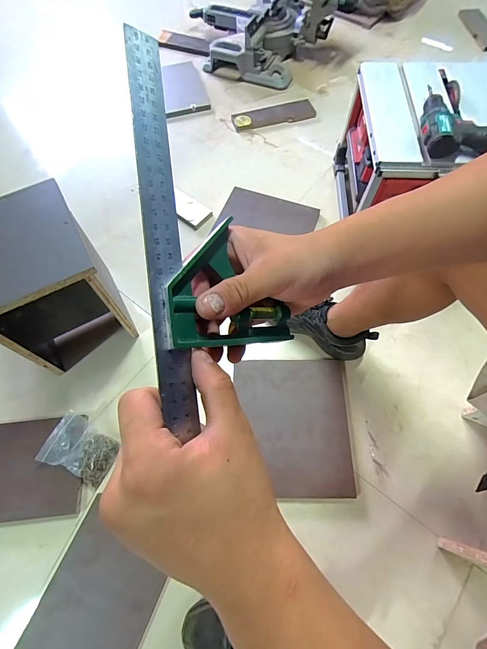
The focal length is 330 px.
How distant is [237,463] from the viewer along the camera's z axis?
0.176 m

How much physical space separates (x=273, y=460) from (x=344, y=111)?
1.253 m

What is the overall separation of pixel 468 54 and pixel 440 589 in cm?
199.2

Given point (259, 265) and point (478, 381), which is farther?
point (478, 381)

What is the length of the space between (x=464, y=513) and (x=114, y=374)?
0.837 m

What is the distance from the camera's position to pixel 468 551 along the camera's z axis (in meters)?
0.563

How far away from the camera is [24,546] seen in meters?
0.677

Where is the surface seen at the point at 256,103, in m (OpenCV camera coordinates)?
(0.051, -0.841, 1.250)

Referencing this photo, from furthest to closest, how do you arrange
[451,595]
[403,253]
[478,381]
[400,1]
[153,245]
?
1. [400,1]
2. [451,595]
3. [478,381]
4. [403,253]
5. [153,245]

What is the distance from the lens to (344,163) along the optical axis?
3.500 feet

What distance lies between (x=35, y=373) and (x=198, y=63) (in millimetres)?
1342

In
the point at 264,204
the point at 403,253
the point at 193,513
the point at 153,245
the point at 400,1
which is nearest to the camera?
the point at 193,513

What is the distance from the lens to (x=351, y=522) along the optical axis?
676 mm

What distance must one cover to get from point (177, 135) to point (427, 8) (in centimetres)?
141.5

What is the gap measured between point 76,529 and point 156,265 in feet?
2.307

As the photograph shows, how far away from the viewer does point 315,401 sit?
76.4 centimetres

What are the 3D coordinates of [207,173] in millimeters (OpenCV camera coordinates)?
(-118, -498, 1084)

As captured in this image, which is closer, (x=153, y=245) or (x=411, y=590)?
(x=153, y=245)

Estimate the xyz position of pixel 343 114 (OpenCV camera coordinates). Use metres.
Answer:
(0.373, -0.785, 1.226)

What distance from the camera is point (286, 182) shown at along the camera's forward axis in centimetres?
110.3

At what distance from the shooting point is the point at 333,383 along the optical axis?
2.564ft

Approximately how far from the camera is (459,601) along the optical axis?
2.033 feet

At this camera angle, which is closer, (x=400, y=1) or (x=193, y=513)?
(x=193, y=513)
